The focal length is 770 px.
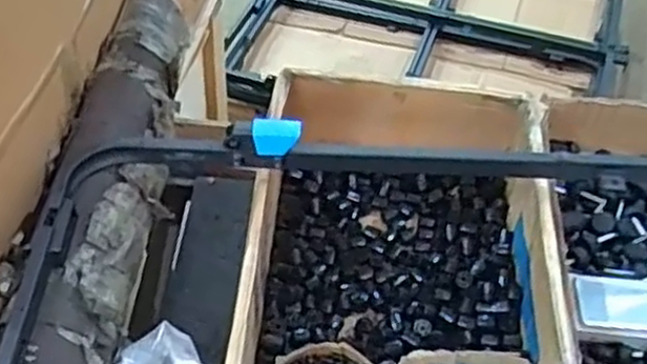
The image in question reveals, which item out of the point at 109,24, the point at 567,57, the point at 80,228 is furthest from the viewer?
the point at 567,57

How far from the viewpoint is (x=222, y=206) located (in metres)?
1.10

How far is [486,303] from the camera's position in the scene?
965mm

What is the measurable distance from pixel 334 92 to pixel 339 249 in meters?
0.21

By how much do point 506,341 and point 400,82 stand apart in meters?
0.38

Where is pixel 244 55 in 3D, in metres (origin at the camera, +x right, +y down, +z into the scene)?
(-0.227, -0.358, 2.199)

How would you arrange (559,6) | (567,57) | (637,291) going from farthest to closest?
(559,6) → (567,57) → (637,291)

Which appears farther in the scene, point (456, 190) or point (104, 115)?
point (456, 190)

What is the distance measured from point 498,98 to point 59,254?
608mm

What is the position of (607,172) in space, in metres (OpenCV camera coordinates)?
(0.326, -0.010, 0.902)

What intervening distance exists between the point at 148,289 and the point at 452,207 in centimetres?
44.8

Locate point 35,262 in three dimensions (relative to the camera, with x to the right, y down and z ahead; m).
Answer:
(-0.290, 0.081, 0.753)

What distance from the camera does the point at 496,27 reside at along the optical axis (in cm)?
234.0

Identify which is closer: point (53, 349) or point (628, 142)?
point (53, 349)

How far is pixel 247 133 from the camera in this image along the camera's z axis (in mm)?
861

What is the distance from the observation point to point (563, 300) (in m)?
0.81

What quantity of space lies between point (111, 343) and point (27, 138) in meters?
0.26

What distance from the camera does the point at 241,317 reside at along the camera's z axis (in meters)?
0.77

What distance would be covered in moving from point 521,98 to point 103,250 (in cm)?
57.5

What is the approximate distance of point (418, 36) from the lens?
231.8 centimetres

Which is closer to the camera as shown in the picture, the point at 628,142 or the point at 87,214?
the point at 87,214

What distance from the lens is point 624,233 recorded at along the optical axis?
106.7 centimetres

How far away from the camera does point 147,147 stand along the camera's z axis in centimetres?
88.6
